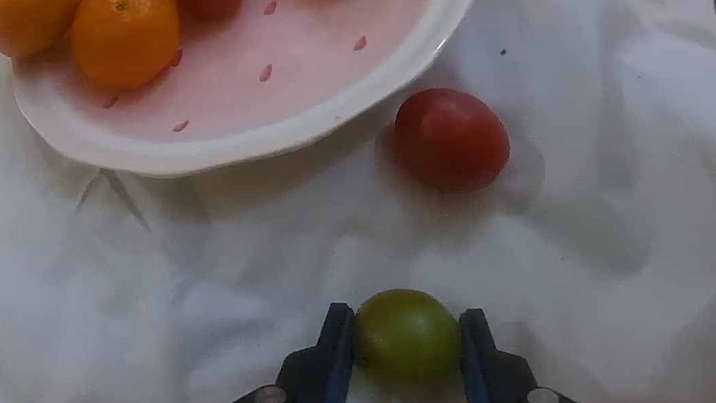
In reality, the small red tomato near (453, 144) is 3.8 centimeters wide.
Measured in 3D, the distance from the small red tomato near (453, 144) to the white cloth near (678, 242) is 9.6 centimeters.
